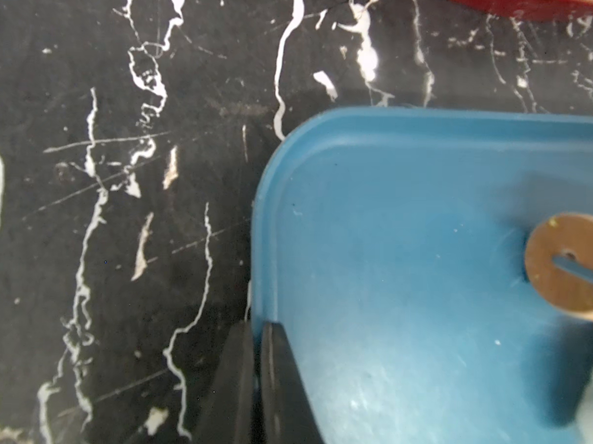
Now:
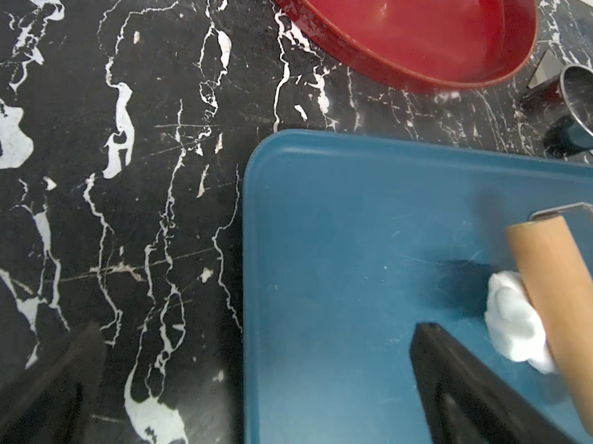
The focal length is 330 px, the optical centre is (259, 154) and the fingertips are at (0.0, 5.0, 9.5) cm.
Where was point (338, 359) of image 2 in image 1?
out of view
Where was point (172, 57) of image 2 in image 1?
[72, 2]
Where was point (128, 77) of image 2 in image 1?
out of view
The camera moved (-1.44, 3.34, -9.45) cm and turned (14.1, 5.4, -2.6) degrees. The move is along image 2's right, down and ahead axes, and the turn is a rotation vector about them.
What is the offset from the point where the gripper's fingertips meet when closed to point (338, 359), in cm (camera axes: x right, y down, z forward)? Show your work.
Same point in image 1: out of view, so can't triangulate
Estimated depth ≈ 16.8 cm
Right of the camera ≈ 4.0 cm
Down from the camera ≈ 9.8 cm
Offset = (right, down, depth) - fingertips = (4.0, 9.8, 16.8) - (0.0, 5.0, 9.5) = (4.0, 4.8, 7.3) cm
Between the fingers? no
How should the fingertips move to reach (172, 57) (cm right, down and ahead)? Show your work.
Same point in image 1: (72, 2)
Lens distortion: small
Corrected for the turn = (72, 2) rotated by (-14.1, -5.4, 2.6) degrees = (52, 78)
Shift in x = 52 - 172 = -120 px
Pixels from centre = 52 - 259 = -207 px
Depth = (focal length * move right - pixels from centre * move ahead) / shift = (330 * (-1.44) - (-207) * (-9.45)) / (-120) = (-475.2 - 1956.15) / (-120) = -2431.35 / (-120) = 20.3 cm
Right of the camera ≈ -5.3 cm
Down from the camera ≈ -5.6 cm
Offset = (right, down, depth) - fingertips = (-5.3, -5.6, 20.3) - (0.0, 5.0, 9.5) = (-5.3, -10.6, 10.8) cm
Between the fingers? no
